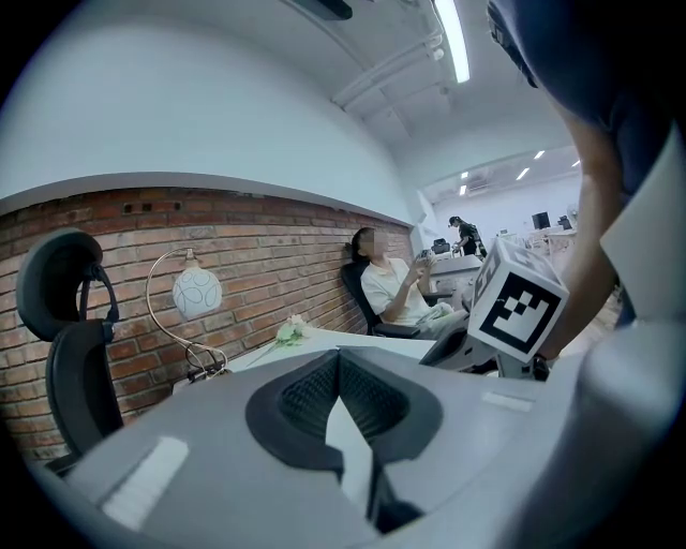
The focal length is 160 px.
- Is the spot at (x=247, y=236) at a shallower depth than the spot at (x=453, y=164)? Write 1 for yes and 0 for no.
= 1
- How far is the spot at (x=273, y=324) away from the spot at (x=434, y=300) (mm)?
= 1072
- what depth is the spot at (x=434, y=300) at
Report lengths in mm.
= 1077
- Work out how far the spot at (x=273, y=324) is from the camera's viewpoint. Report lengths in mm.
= 692
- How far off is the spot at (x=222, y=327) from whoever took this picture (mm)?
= 524
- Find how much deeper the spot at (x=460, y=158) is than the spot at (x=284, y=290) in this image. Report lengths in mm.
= 1272
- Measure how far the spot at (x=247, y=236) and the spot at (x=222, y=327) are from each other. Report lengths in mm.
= 399
